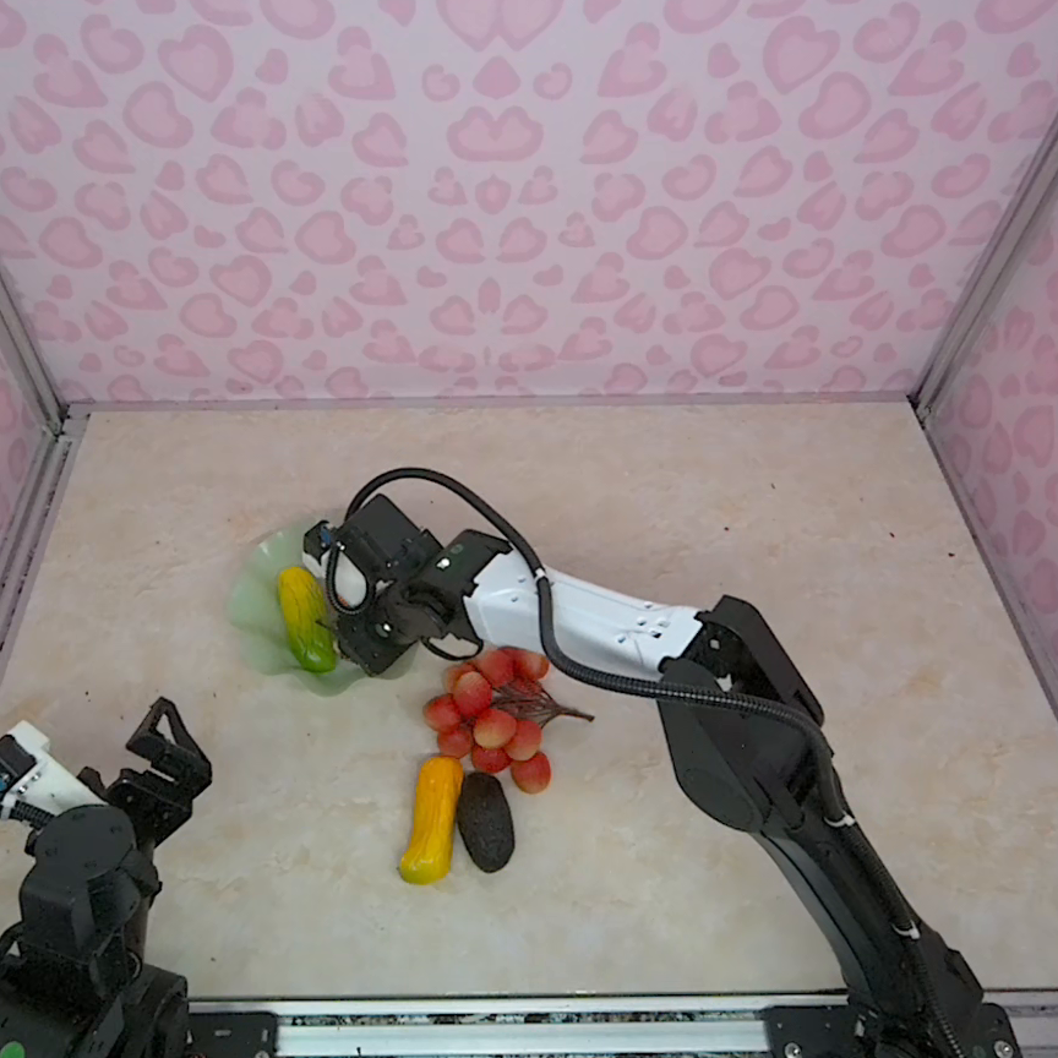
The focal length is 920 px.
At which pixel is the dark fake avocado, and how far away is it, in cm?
(481, 796), 86.8 cm
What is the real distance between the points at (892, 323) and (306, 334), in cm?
75.8
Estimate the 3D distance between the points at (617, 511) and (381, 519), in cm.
44.0
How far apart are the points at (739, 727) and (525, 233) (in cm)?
68.3
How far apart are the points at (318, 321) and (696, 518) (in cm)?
53.1
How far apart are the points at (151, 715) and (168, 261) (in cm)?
60.0
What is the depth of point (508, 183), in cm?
103.3
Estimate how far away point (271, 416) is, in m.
1.235
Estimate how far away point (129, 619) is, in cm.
103.0
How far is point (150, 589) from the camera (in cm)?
105.3
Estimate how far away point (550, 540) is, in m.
1.098
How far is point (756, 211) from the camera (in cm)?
105.8
